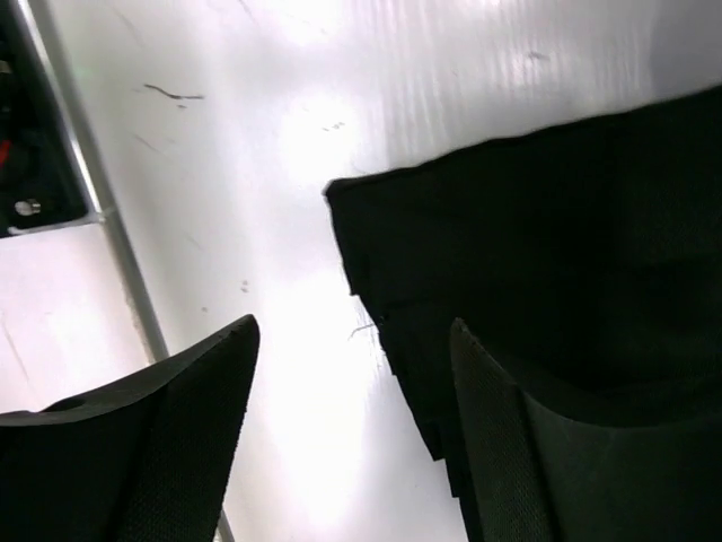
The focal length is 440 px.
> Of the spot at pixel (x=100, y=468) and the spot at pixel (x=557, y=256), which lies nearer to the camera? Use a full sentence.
Of the spot at pixel (x=100, y=468) and the spot at pixel (x=557, y=256), nearest the camera position is the spot at pixel (x=100, y=468).
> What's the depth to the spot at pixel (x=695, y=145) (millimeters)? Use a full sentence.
The depth at the spot at pixel (x=695, y=145) is 191 mm.
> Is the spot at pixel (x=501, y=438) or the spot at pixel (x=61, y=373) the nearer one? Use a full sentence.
Of the spot at pixel (x=501, y=438) and the spot at pixel (x=61, y=373), the camera is closer to the spot at pixel (x=501, y=438).
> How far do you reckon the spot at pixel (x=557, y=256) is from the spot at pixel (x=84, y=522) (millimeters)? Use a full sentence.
From the spot at pixel (x=557, y=256) to the spot at pixel (x=84, y=522) it is 212 mm.
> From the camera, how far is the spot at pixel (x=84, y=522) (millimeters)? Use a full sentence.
The distance from the camera to the spot at pixel (x=84, y=522) is 64 mm.
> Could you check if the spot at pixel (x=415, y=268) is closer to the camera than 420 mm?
yes
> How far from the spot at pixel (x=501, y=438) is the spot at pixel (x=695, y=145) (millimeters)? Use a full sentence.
The distance from the spot at pixel (x=695, y=145) to the spot at pixel (x=501, y=438) is 177 mm.
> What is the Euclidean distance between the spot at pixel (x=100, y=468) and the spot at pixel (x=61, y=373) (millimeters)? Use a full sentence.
The actual distance between the spot at pixel (x=100, y=468) and the spot at pixel (x=61, y=373) is close to 384 mm.
